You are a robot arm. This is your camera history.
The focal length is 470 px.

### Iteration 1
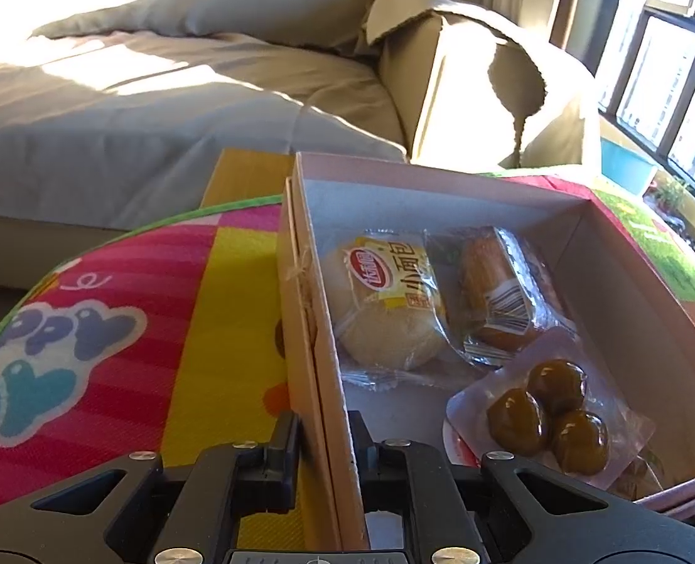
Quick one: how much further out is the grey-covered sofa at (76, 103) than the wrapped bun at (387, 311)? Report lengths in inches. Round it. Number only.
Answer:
17
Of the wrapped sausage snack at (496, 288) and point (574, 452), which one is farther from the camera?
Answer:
wrapped sausage snack at (496, 288)
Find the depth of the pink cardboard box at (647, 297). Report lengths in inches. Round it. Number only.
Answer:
9
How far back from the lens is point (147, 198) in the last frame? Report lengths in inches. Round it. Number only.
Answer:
26
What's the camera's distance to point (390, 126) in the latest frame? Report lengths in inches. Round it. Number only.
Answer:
29

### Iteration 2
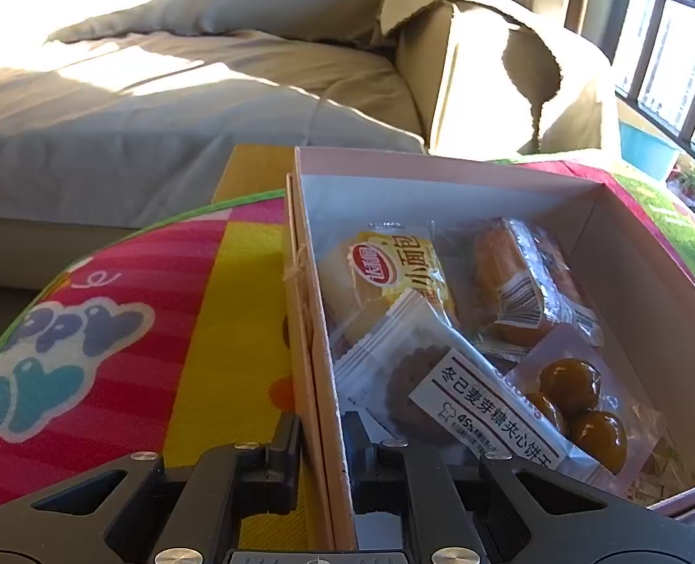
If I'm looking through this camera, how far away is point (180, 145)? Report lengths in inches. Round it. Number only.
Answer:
25
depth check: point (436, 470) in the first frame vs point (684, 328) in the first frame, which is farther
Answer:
point (684, 328) in the first frame
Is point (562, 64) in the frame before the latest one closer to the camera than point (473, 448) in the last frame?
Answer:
no
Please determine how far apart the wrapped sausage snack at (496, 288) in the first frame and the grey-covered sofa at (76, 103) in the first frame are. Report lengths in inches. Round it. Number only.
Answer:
28
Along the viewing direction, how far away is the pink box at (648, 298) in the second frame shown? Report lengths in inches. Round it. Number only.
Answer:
9
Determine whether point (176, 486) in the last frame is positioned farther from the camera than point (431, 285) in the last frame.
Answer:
no
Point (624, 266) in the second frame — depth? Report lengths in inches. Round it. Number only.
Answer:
9
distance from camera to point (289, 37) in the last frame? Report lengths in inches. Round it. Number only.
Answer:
41
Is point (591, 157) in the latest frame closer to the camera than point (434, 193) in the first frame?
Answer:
no
